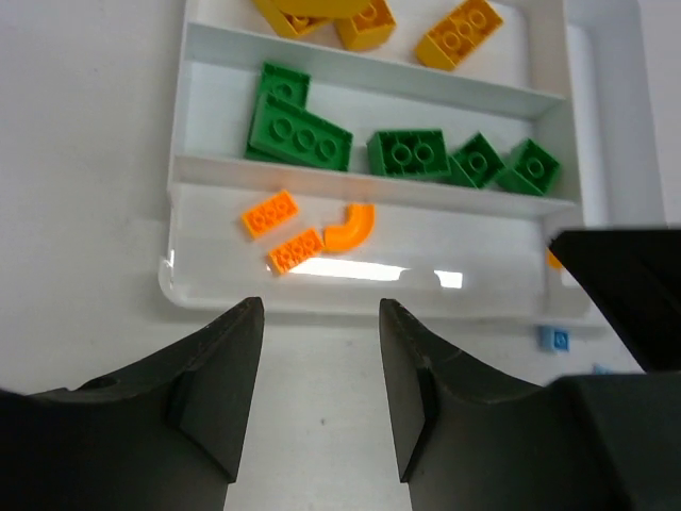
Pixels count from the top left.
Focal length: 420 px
left/right shift for the orange brick at (305, 245) (cm; use signs: + is right)	-1.6
left/right shift for the orange curved lego at (342, 238) (cm; use signs: + is right)	0.6
left/right shift for the green lego at (530, 175) (cm; use signs: + is right)	13.7
forward distance from the jaw tips along the gripper's axis to the orange brick at (305, 245) (cm)	8.4
the orange curved lego at (342, 238) offset from the fingertips along pointing direction (cm)	9.1
